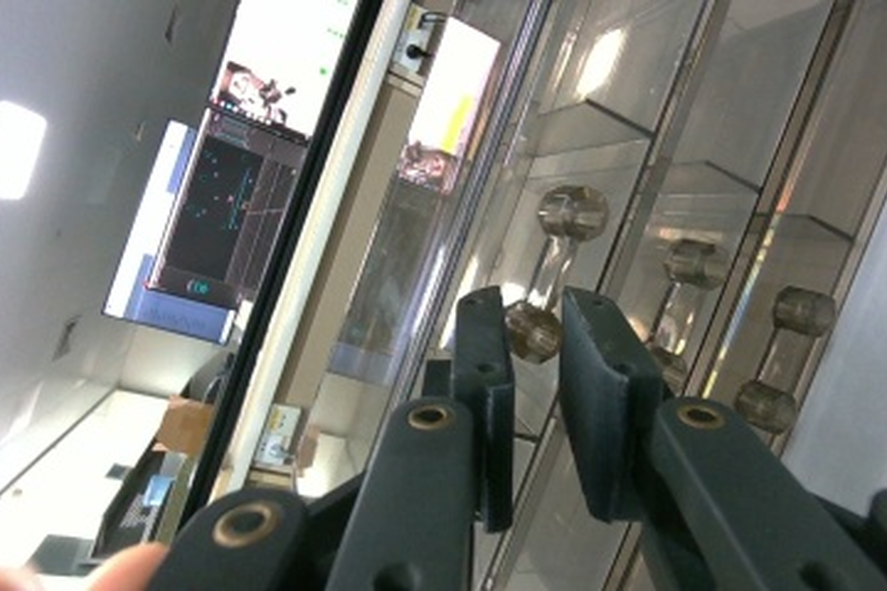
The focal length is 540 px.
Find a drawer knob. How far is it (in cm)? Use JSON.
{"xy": [533, 331], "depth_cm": 9.7}
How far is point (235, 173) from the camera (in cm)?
157.7
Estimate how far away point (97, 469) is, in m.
2.784
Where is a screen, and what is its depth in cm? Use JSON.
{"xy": [220, 195], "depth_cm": 155.9}
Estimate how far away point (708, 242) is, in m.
0.105
